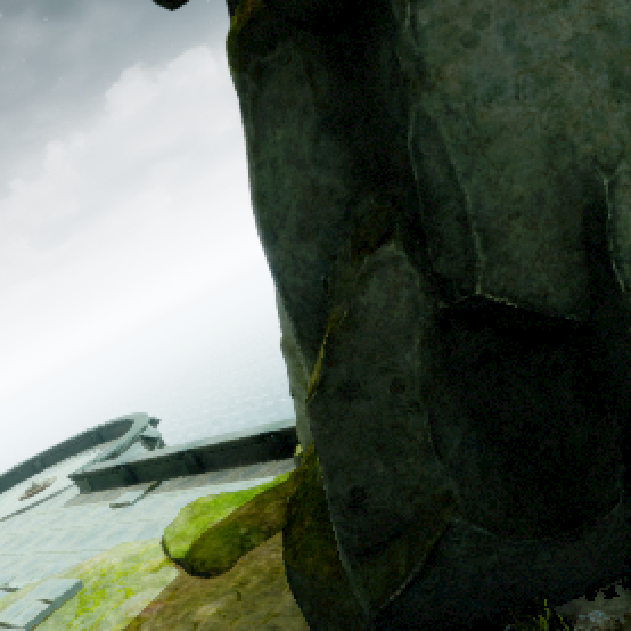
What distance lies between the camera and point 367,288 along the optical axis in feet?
23.0

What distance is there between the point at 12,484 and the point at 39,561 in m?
17.7

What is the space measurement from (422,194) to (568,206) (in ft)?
3.85

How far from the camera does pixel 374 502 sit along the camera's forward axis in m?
7.22

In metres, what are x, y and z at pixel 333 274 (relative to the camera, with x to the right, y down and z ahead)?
(0.12, -0.34, 7.39)

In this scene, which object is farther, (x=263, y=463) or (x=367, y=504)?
(x=263, y=463)

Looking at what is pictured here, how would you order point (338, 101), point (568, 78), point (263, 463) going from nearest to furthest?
point (568, 78), point (338, 101), point (263, 463)

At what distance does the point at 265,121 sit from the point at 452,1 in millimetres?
1856

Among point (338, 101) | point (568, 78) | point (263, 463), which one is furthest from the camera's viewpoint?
point (263, 463)

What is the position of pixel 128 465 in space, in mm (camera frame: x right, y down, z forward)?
(-6300, 5071, 23434)

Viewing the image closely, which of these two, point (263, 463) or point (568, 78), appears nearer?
point (568, 78)

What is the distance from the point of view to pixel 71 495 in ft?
87.6

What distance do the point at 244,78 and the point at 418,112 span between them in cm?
187

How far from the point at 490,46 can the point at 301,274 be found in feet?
7.94

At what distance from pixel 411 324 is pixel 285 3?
9.98 feet

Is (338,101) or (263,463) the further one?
(263,463)

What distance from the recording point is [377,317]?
7.06 meters

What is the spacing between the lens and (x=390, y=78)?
6.78 meters

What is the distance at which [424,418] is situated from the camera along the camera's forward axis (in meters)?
7.04

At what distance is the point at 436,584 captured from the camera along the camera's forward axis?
7.12 meters

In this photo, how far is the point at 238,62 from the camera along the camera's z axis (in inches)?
302

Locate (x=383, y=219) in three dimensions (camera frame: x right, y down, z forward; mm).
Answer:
(543, -791, 7092)

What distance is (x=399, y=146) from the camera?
686cm
